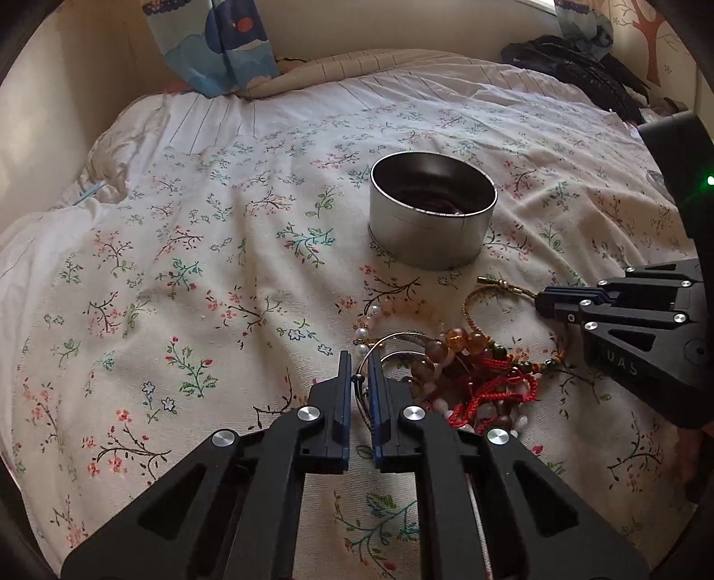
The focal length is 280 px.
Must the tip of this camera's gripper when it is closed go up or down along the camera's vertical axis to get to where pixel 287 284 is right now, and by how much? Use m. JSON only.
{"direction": "up", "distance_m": 0.039}

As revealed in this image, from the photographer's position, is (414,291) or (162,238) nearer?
(414,291)

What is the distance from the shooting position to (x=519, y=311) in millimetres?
160

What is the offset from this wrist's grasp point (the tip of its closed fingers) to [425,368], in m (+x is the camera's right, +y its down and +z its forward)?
(0.036, 0.005, 0.003)

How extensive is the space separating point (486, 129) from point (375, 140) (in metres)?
0.170

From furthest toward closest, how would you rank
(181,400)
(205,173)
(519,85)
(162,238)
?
(519,85), (205,173), (162,238), (181,400)

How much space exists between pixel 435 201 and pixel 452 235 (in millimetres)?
80

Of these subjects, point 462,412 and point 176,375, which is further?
point 176,375

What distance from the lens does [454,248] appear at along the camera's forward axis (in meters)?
0.179

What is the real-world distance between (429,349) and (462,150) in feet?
0.810

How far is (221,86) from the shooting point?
1.917 ft

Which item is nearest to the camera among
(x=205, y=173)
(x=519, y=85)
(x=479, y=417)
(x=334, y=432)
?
(x=334, y=432)

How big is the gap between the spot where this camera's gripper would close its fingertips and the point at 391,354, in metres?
0.030

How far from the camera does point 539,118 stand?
385 mm

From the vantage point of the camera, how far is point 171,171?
39.0 cm

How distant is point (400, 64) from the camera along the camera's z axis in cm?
62.2

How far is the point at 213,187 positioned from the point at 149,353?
23.9 cm

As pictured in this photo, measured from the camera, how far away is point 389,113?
1.408 feet

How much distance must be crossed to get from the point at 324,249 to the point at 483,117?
38.8cm

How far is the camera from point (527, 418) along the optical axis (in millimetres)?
115

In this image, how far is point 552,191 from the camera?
206 mm

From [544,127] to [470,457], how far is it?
1.690ft

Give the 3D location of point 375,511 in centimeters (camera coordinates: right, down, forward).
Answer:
(0.8, 8.8, 8.4)

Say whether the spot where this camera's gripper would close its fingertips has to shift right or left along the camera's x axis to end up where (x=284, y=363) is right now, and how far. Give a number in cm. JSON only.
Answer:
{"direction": "left", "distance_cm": 3.9}

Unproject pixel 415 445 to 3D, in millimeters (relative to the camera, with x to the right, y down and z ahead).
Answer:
(18, 45, 69)

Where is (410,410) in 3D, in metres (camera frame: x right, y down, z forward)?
(0.018, 0.038, 0.080)

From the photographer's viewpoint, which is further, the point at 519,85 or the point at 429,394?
the point at 519,85
